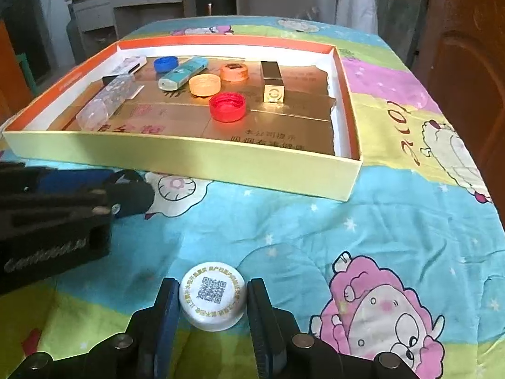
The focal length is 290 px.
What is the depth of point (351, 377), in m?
0.065
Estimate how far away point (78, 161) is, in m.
0.211
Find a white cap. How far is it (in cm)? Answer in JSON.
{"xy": [212, 301], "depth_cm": 11.5}
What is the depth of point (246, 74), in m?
0.275
